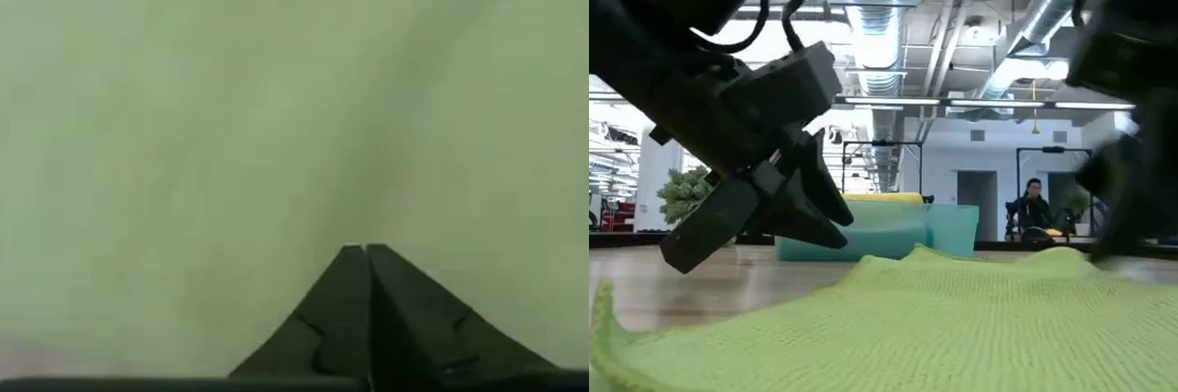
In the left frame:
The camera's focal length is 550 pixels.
The arm's lateral step to align the jaws with the cloth seen at (273,120) is 20 millimetres left.
In the tool frame, the up-or-down offset from the tool line to the cloth seen at (273,120) is 16 millimetres up.
Along the tool axis, the cloth seen at (273,120) sits beyond the tool tip by 53 millimetres.
